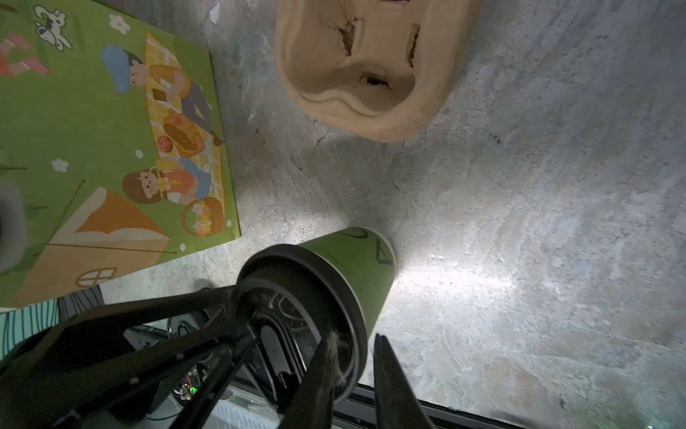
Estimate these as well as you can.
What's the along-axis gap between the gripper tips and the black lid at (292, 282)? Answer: 1.2 inches.
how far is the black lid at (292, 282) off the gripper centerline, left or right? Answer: Left: 1.1 inches.
